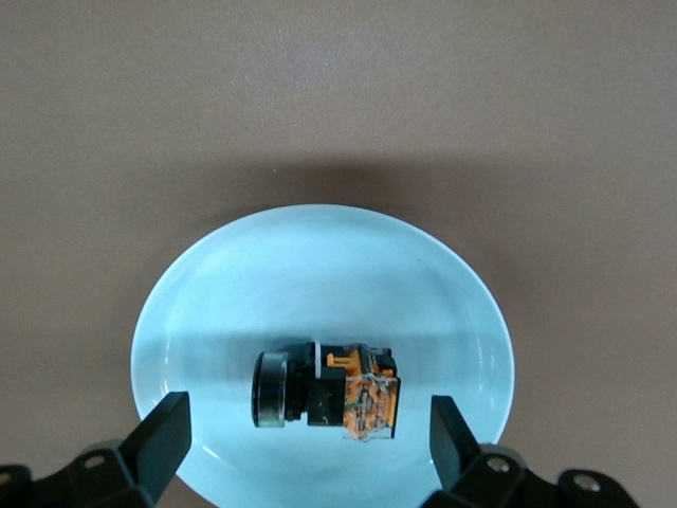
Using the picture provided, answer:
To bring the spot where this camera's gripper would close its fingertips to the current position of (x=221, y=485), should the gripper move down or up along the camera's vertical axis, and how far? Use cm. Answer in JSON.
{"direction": "down", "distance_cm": 6.6}

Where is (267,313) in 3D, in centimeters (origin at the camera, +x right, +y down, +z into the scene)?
(-3.7, 2.9, 20.7)

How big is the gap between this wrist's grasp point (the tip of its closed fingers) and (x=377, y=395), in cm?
3.5

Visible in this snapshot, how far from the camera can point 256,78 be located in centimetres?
17.5

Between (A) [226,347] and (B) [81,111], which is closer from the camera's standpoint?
(B) [81,111]

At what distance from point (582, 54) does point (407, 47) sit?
74mm

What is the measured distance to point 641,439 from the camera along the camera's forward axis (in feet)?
0.743

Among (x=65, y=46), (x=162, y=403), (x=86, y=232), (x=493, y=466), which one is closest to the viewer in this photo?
(x=493, y=466)

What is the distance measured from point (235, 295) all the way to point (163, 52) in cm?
11.3

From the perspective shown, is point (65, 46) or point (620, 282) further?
point (620, 282)

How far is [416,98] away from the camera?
0.581ft

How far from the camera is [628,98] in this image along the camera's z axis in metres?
0.176

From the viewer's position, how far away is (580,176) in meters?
0.186

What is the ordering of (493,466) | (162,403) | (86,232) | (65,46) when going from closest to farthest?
(493,466) < (162,403) < (65,46) < (86,232)

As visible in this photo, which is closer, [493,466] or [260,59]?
[493,466]

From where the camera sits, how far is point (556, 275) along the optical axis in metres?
0.199

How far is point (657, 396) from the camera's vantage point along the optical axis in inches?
8.59

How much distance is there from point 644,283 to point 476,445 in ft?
0.477

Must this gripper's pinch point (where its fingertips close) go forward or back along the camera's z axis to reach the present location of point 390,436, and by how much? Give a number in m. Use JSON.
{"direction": "forward", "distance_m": 0.027}

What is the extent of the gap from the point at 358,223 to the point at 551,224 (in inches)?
3.63

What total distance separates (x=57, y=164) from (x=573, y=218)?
0.241 metres

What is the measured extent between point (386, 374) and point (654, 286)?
0.140 meters

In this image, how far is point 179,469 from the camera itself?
214 mm

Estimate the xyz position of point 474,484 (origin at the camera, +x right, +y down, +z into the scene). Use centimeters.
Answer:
(3.2, 5.5, 9.7)

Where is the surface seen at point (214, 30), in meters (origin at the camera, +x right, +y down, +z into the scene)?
(-0.053, -0.094, 0.170)

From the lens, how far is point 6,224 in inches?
7.68

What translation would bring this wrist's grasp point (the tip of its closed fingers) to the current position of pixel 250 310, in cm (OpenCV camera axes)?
(-3.5, -3.2, 4.2)
